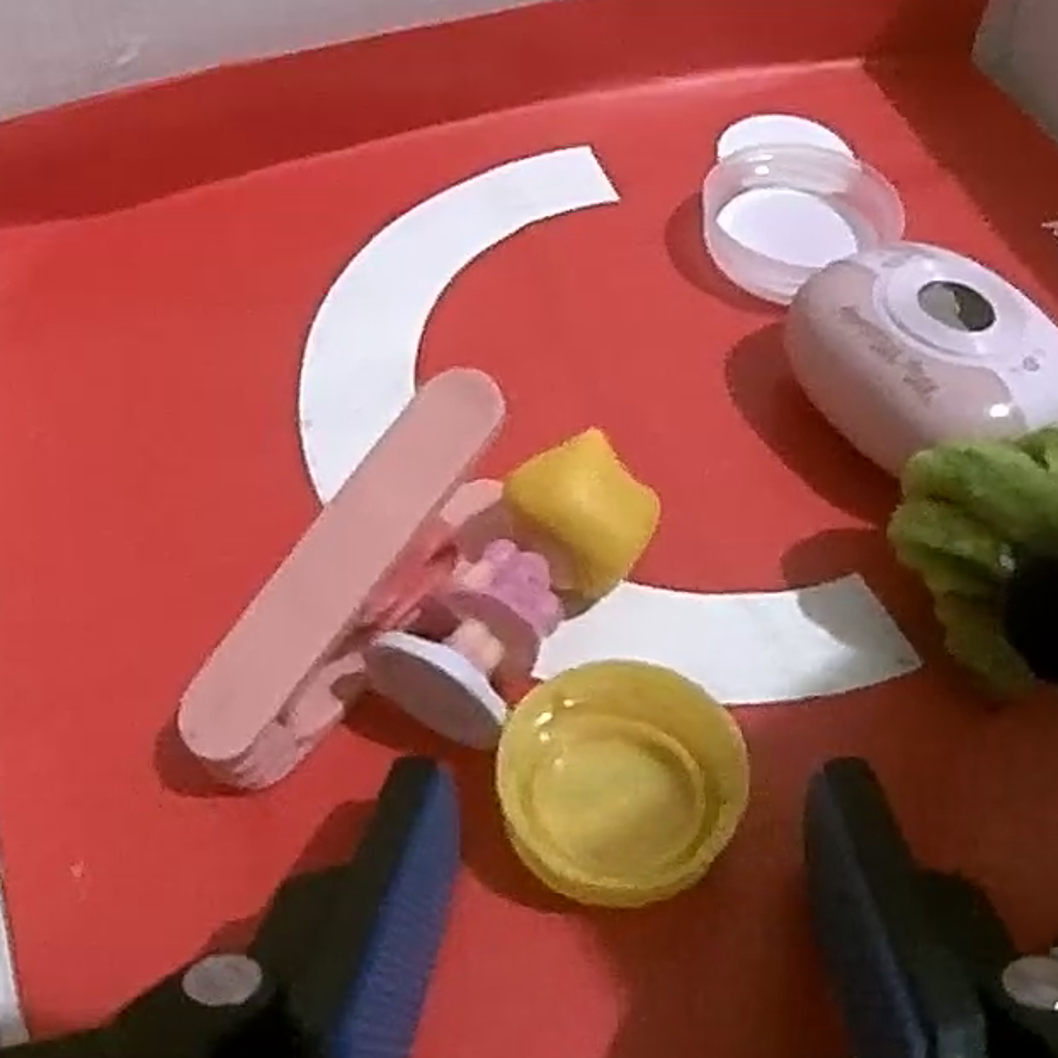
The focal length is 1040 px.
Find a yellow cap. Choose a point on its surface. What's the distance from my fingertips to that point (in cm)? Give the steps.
Where the fingertips would meet: at (628, 794), depth ≈ 13.1 cm
Yellow cap: at (623, 773), depth ≈ 12.7 cm
Ahead = object depth - fingertip depth = 12.7 - 13.1 = -0.4 cm
Right of the fingertips ≈ -0.1 cm
Down from the fingertips ≈ -0.4 cm
Total distance = sqrt(ahead^2 + right^2 + down^2) = sqrt((-0.4)^2 + (-0.1)^2 + (-0.4)^2) = 0.6 cm
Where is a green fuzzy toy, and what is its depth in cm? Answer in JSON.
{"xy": [982, 504], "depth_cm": 13.6}
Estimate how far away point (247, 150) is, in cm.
20.3
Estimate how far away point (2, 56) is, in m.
0.16
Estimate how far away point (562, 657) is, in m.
0.15
